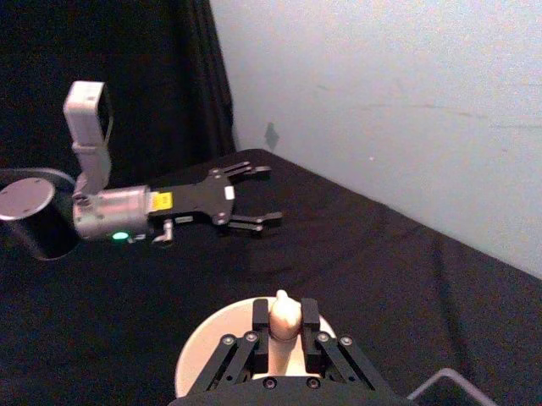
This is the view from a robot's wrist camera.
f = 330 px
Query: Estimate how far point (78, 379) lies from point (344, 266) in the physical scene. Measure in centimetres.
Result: 33.5 centimetres.
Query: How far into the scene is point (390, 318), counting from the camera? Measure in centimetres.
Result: 36.7 centimetres.
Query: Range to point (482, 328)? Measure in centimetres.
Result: 34.1 centimetres.
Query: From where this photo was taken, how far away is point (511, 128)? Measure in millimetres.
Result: 366 millimetres.
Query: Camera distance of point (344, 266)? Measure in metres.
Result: 0.453 metres.
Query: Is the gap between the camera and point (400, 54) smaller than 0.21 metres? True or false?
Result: False.
